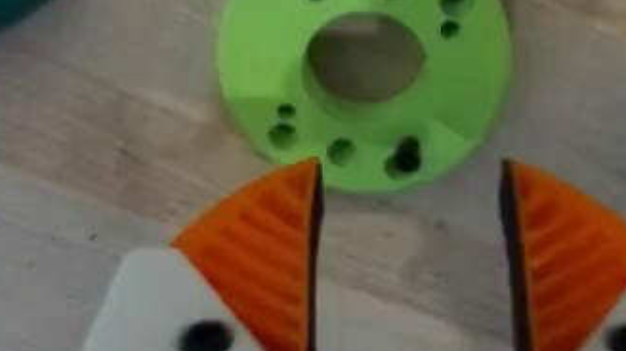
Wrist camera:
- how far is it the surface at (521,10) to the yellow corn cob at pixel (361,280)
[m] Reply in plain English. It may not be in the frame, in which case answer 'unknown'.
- unknown
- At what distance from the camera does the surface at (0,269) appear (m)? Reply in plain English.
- In camera coordinates, the surface at (0,269) has a depth of 0.288 metres.
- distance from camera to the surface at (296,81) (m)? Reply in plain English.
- From where the picture was taken, the surface at (296,81) is about 0.212 metres away.
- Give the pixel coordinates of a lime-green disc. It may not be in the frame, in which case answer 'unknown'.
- (250,39)
